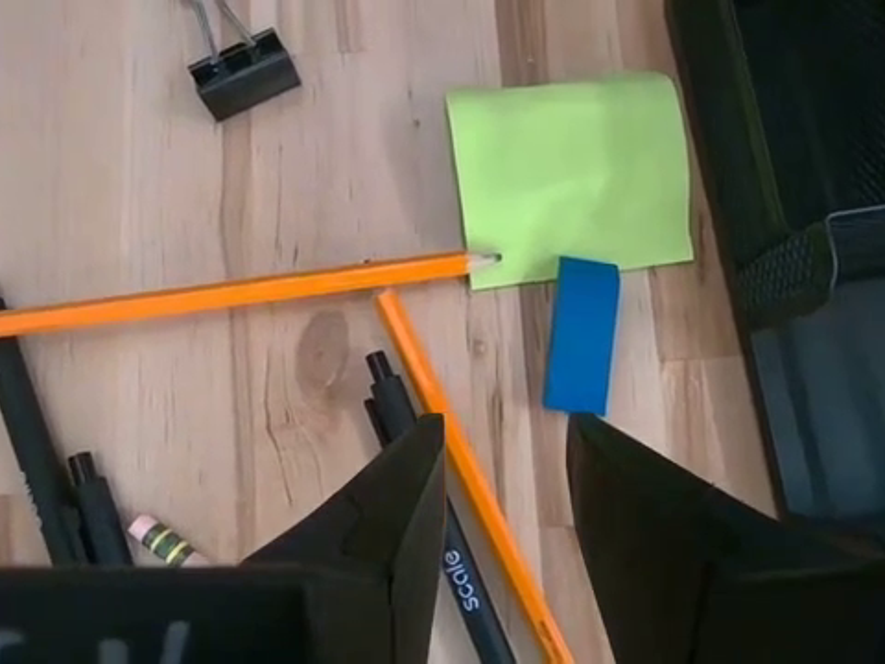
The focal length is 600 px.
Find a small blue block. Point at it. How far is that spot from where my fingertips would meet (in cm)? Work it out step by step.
Where the fingertips would meet: pixel (516, 437), depth ≈ 10.9 cm
Small blue block: pixel (583, 307), depth ≈ 19.2 cm
Ahead = object depth - fingertip depth = 19.2 - 10.9 = 8.3 cm
Right of the fingertips ≈ 3.0 cm
Down from the fingertips ≈ -2.7 cm
Total distance = sqrt(ahead^2 + right^2 + down^2) = sqrt(8.3^2 + 3.0^2 + (-2.7)^2) = 9.2 cm
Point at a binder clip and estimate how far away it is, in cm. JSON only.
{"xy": [244, 74], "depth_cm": 19.6}
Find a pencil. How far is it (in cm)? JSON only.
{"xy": [428, 388], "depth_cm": 18.9}
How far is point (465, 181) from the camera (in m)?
0.19
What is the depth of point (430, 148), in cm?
20.7
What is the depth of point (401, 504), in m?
0.07
